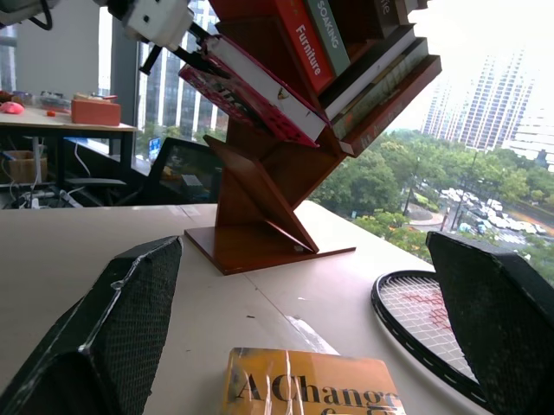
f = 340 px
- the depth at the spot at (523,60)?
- 89.6 centimetres, roughly.
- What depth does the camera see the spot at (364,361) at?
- It's roughly 30.2 centimetres from the lens.
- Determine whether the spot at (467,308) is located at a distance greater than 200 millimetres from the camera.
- no
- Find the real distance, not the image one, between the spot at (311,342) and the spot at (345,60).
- Just about 35.9 centimetres.
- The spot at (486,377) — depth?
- It's 7.3 centimetres away.
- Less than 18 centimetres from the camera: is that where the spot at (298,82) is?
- no
